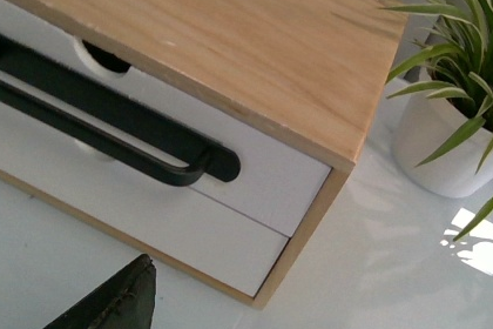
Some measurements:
State the distance between the gripper fingertips and the drawer located at x=278, y=182. In inches, please. Digits only.
8
